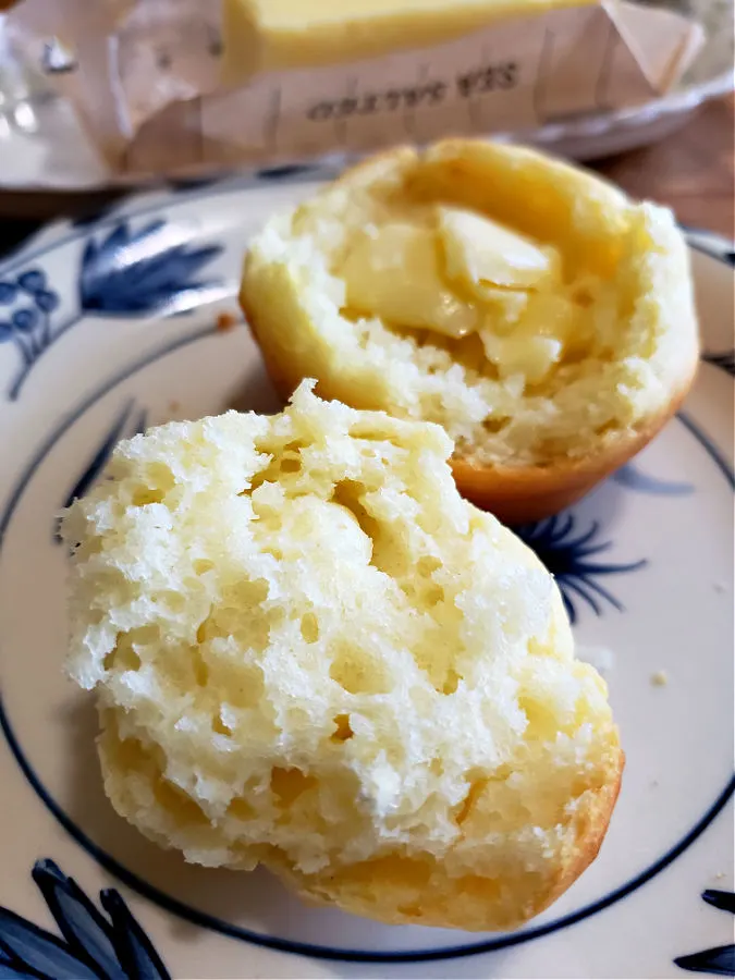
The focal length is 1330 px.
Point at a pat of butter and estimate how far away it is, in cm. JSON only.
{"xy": [403, 281], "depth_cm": 18.9}
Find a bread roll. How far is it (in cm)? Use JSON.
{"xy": [337, 666], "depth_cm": 15.0}
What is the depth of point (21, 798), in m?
0.168
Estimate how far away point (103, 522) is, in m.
0.150
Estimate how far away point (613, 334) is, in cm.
18.8
